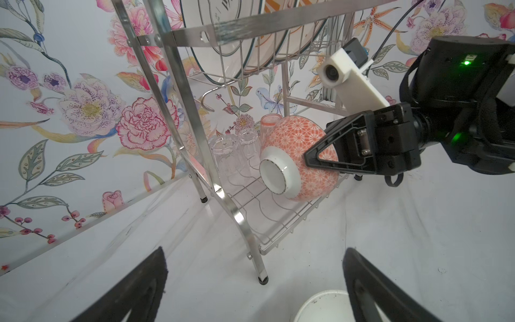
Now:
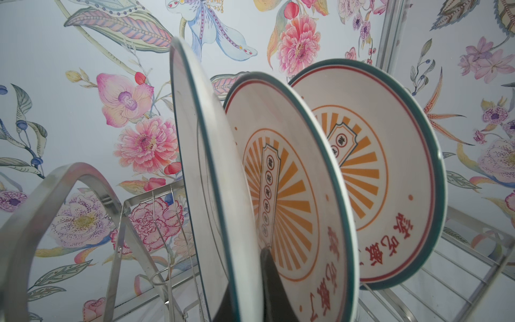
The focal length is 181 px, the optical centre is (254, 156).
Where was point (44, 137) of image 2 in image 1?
[42, 11]
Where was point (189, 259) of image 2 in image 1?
[188, 161]
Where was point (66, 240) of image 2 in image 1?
[77, 127]
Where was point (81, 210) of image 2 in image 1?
[86, 97]
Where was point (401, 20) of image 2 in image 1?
out of view
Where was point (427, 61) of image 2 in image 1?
out of view
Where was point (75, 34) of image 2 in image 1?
out of view
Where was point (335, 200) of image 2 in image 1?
moved
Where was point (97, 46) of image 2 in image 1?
out of view
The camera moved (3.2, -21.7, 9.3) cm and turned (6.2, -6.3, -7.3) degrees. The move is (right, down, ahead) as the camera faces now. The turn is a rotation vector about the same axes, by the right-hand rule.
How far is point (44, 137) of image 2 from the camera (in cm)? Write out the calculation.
Same point in image 1: (42, 11)
Lens distortion: small, but non-square pixels can throw off triangulation
Depth by eye ≈ 29.4 cm
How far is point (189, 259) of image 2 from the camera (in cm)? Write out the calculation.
Same point in image 1: (188, 161)
Lens distortion: small, but non-square pixels can throw off triangulation
Depth by eye ≈ 51.2 cm
